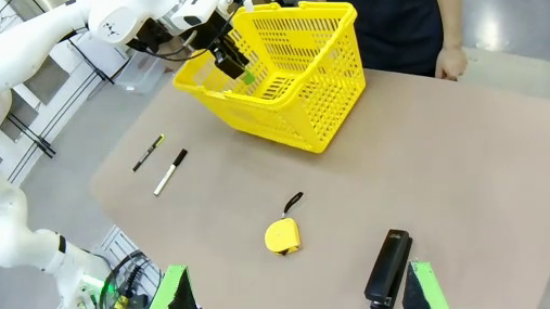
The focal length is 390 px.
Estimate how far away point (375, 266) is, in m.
0.521
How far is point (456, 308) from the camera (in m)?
0.475
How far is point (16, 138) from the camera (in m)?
3.400
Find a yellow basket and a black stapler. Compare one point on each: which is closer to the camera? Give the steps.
Yellow basket: at (301, 50), depth ≈ 85.3 cm
Black stapler: at (391, 265), depth ≈ 51.4 cm
Depths: 51.4 < 85.3
Closer to the camera: black stapler
